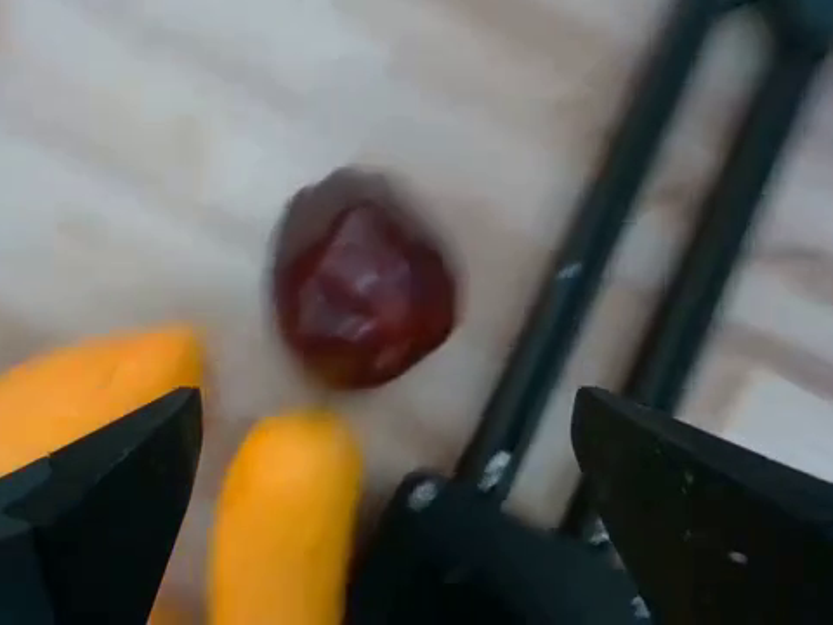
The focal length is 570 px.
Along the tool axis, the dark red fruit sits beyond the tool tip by 8.7 cm.
